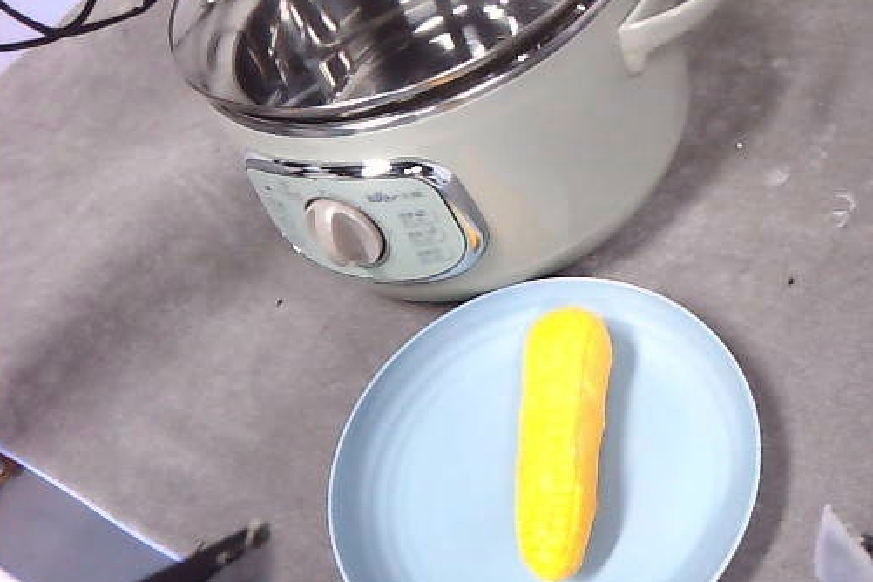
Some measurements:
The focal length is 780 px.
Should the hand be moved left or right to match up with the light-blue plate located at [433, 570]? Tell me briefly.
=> For the light-blue plate, it's left.
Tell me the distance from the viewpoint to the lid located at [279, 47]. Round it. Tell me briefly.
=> About 45 centimeters.
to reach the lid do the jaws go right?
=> No
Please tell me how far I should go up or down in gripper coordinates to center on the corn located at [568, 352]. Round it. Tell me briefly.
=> Move the gripper 4 centimeters down.
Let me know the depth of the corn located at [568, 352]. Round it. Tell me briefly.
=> Close to 37 centimeters.
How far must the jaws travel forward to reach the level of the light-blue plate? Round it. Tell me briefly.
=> 19 centimeters forward.
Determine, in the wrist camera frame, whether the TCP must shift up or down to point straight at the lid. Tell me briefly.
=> Go up.
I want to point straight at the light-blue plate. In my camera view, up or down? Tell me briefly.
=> Down.
